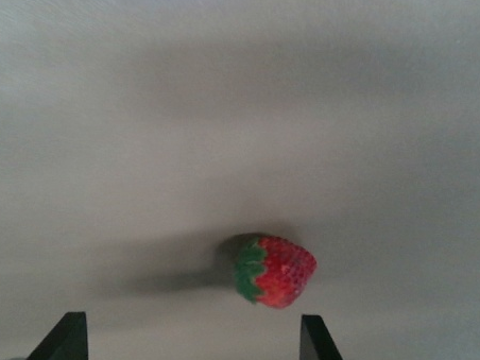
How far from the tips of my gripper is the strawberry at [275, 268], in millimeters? 40
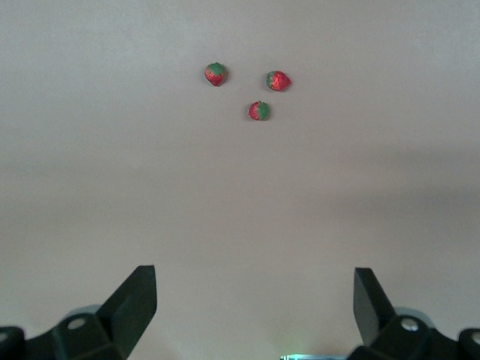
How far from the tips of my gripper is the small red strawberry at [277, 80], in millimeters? 414
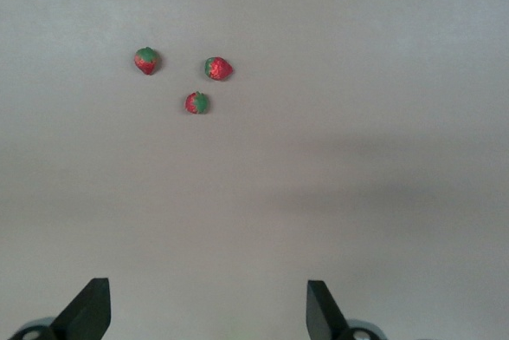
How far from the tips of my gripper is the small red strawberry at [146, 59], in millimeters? 382
